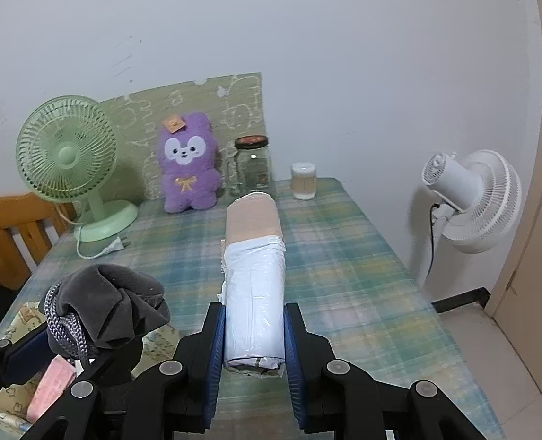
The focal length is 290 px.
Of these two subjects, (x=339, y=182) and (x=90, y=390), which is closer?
(x=90, y=390)

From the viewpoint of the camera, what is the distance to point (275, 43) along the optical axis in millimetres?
578

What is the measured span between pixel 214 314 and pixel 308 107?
64.3 centimetres

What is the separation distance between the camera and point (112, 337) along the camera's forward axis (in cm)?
9.4

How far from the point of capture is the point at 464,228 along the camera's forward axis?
2.031 feet

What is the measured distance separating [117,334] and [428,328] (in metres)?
0.348

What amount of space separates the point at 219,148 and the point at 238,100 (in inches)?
4.91

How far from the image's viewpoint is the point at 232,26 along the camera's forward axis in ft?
1.794

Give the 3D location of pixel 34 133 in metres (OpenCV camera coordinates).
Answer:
(-0.425, -0.167, 0.384)

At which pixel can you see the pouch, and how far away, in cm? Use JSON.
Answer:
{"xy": [112, 306], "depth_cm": 9.3}

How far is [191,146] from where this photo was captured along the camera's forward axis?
0.596 meters

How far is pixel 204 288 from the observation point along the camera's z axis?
16.12 inches

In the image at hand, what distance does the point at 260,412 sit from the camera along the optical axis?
0.789ft

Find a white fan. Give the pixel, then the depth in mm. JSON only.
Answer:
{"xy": [472, 196], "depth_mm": 598}

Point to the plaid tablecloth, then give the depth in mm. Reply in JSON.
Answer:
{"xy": [340, 272], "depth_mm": 420}

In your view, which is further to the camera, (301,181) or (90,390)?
(301,181)

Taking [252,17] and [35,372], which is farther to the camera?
[252,17]

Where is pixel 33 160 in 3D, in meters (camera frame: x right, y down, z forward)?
(-0.437, -0.121, 0.401)

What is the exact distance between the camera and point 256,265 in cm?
12.7

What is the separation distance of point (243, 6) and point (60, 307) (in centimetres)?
67.6
